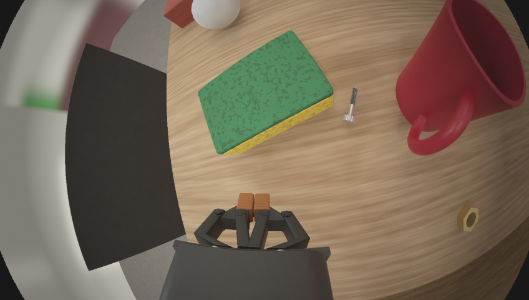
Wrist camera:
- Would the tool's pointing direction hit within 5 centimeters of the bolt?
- nope
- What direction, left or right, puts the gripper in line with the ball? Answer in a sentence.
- The side of the gripper that the ball is on is the left.
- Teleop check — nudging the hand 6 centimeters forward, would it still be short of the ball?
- yep
